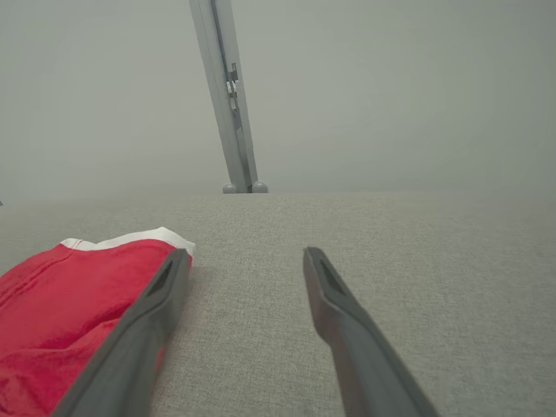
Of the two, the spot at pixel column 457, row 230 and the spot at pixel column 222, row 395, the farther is the spot at pixel column 457, row 230.
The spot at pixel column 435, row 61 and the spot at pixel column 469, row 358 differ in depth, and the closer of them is the spot at pixel column 469, row 358.
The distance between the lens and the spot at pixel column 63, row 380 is 146 mm.
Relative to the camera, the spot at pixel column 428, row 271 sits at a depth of 247 mm.
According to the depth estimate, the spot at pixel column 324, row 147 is 638 mm from the camera.
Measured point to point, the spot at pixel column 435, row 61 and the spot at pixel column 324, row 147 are 231 mm apart.
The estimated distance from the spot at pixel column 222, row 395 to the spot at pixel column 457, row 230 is 259 mm.
